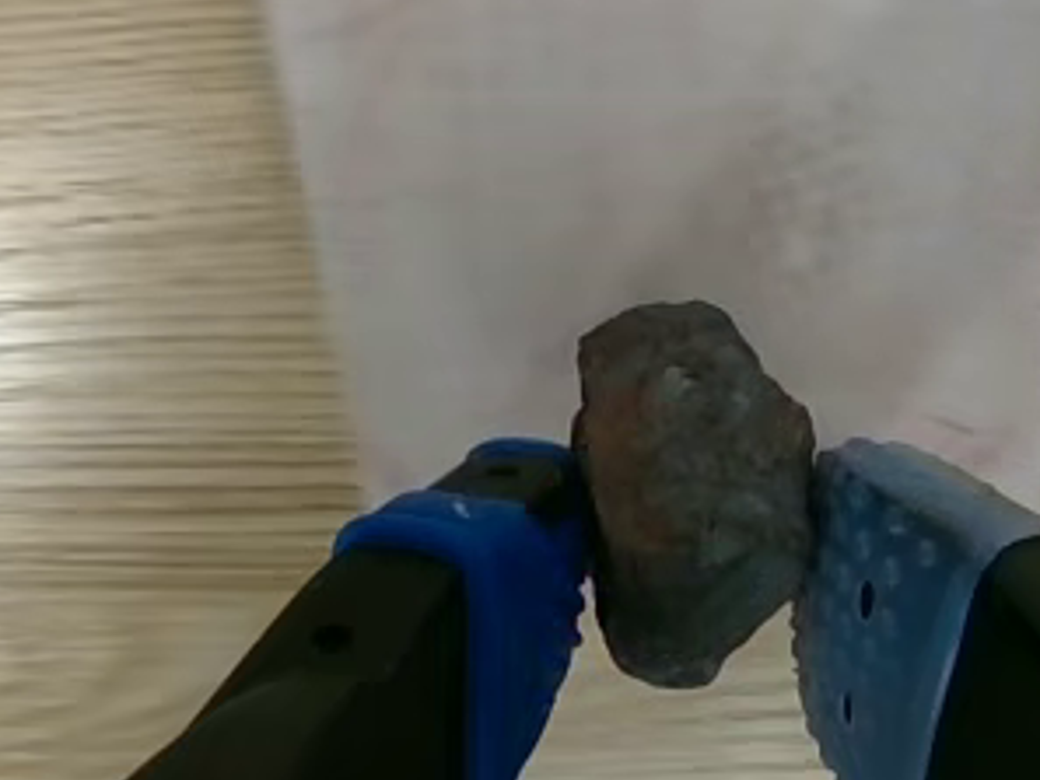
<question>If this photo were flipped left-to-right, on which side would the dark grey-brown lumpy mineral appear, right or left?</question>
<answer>left</answer>
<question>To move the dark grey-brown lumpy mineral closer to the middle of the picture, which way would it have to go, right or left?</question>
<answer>left</answer>
